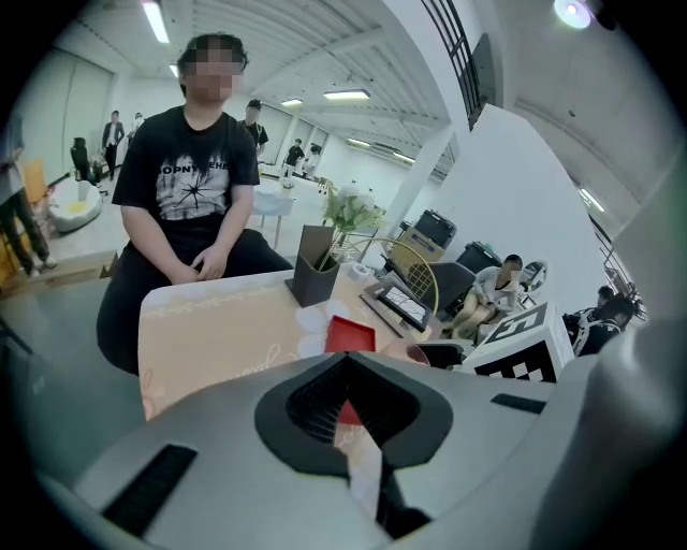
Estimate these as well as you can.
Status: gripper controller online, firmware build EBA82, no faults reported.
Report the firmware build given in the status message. The firmware build is EBA82.
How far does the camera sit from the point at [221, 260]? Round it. about 44 cm
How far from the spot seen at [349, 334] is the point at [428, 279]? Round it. about 63 cm
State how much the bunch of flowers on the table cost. The photo can't show what the flowers cost, so I can't tell.
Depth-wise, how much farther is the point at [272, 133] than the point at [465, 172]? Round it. about 145 cm
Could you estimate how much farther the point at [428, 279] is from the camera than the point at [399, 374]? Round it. about 71 cm
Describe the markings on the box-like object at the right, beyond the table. It has bold black-and-white blocky square markings, like a printed visual tag.
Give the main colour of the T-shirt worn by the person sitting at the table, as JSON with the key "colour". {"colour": "black"}
